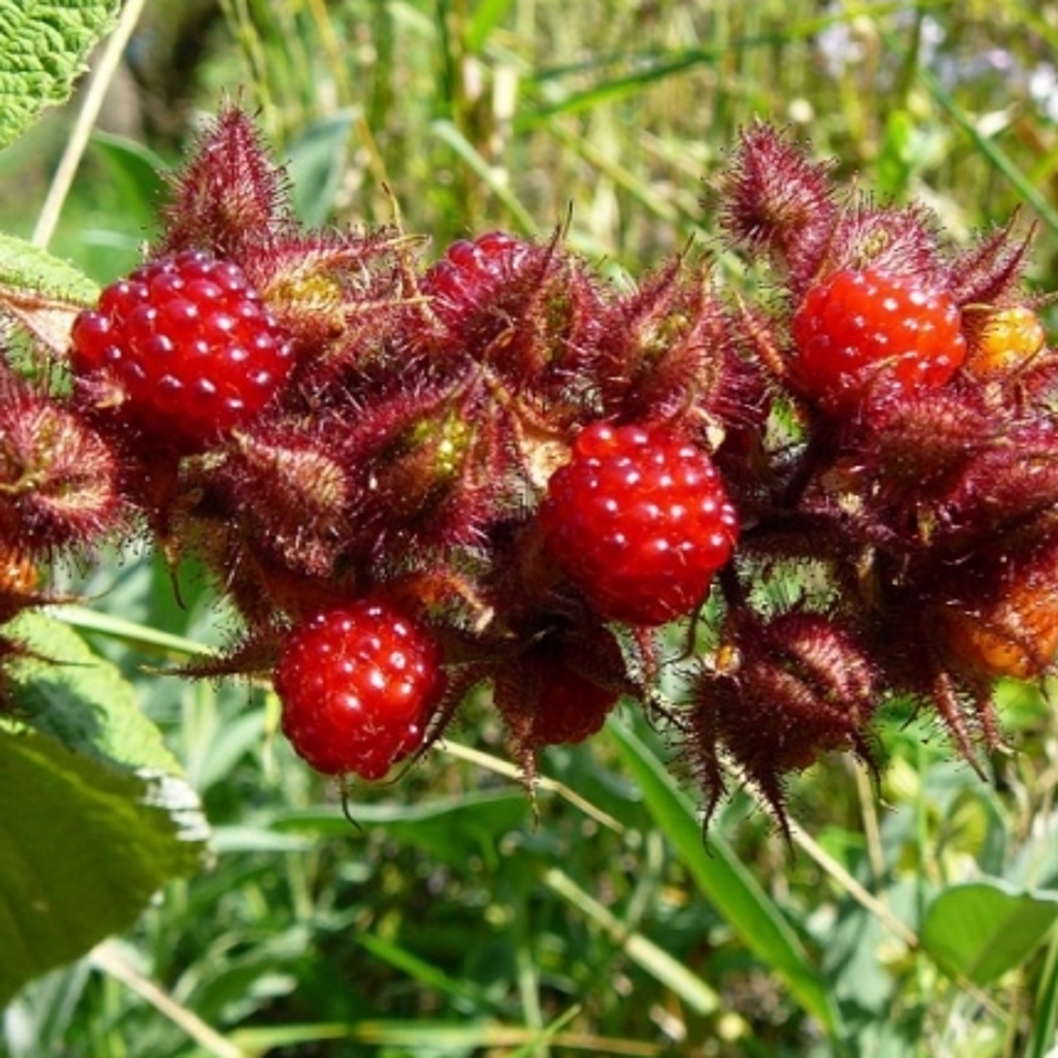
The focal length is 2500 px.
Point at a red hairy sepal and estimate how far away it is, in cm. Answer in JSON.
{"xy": [778, 704], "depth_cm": 14.6}
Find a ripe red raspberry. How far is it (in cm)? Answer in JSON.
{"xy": [183, 348], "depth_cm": 14.5}
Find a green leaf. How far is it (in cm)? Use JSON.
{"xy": [728, 881], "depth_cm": 20.4}
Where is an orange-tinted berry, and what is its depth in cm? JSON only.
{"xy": [1007, 341], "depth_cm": 15.2}
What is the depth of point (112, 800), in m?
0.192
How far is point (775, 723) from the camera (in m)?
0.148
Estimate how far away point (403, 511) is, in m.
0.146
